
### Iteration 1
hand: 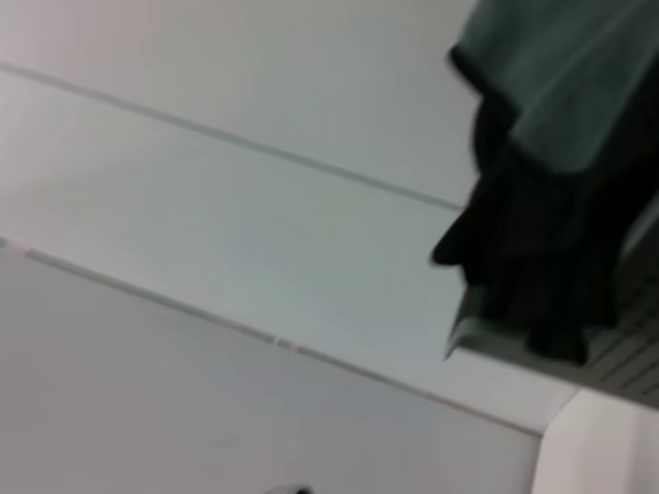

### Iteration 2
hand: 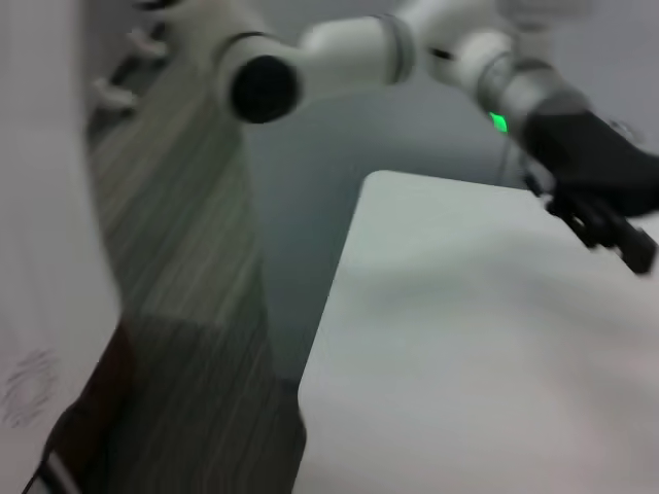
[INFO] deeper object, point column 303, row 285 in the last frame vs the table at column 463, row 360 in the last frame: point column 303, row 285 in the last frame
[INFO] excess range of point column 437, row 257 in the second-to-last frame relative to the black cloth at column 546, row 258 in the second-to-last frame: 5.5 cm
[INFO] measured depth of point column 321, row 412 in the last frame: 62.7 cm
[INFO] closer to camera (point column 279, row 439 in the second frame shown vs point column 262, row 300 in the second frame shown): point column 279, row 439 in the second frame shown
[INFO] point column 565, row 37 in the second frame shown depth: 72.7 cm
